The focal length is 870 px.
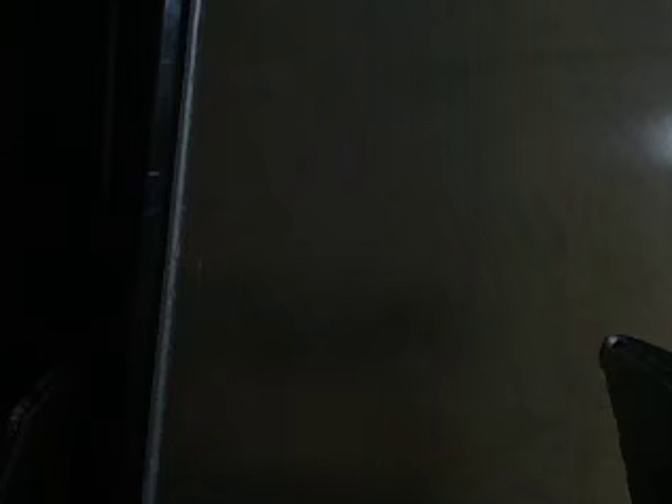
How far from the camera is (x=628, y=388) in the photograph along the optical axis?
0.329ft

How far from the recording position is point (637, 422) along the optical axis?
0.320 ft

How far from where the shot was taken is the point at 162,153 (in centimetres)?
10.3

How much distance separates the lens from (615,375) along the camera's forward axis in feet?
0.338

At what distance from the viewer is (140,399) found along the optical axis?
98 millimetres

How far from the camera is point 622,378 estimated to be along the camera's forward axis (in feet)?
0.336

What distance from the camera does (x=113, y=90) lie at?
0.104 m

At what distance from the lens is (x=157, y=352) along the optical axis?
99 mm

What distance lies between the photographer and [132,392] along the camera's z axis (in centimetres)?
9.8
